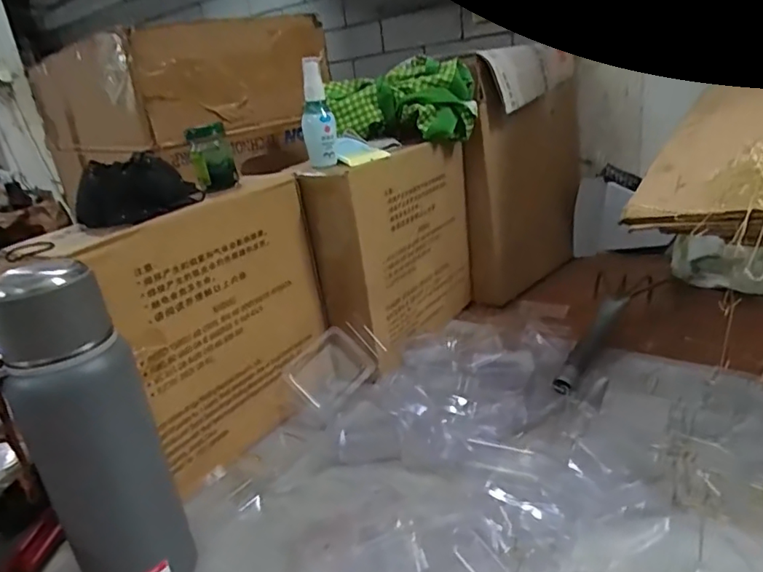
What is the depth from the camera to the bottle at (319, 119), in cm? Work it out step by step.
Edges: (311, 56), (322, 168)
Actual span across the view ≈ 13.2 cm
Span in pixels = sqrt((322 - 311)^2 + (168 - 56)^2) = 113 px
Focal length ≈ 550 px
Depth = focal length * actual span / span in pixels = 550 * 13.2 / 113 = 64.2 cm
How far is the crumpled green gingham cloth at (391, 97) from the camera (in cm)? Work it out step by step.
Edges: (325, 97), (474, 97)
Actual span across the view ≈ 20.6 cm
Span in pixels = 474 - 325 = 149 px
Depth = focal length * actual span / span in pixels = 550 * 20.6 / 149 = 76.0 cm
